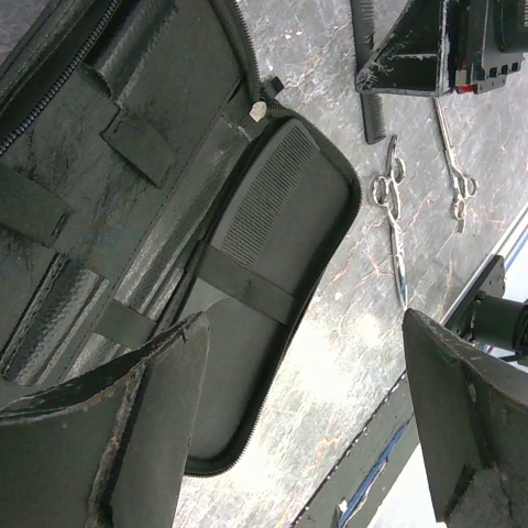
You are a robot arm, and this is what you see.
my fingertips and the black comb, less than 18 cm apart? Answer yes or no. no
